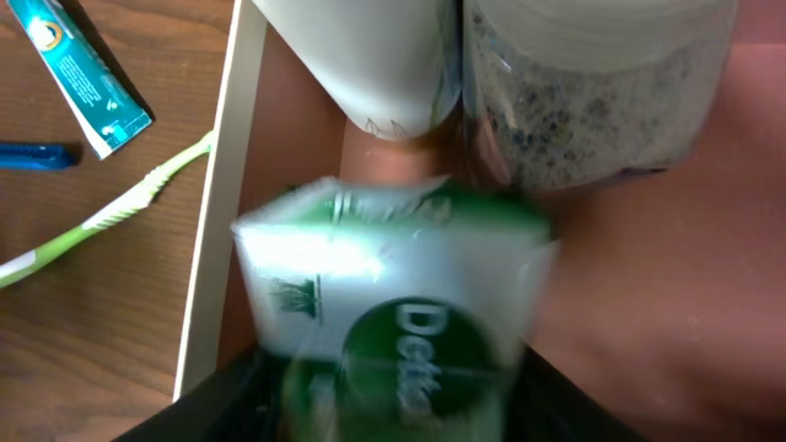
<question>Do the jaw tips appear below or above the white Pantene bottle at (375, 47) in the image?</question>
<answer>below</answer>
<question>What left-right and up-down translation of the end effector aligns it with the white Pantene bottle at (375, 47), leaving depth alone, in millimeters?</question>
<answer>3 millimetres to the left, then 69 millimetres up</answer>
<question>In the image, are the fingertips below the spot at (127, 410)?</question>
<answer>no</answer>
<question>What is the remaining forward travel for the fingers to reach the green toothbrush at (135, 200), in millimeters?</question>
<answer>110 millimetres</answer>
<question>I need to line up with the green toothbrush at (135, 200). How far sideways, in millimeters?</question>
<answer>127 millimetres to the left</answer>
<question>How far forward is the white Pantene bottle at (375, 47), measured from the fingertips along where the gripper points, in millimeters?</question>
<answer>18 millimetres</answer>
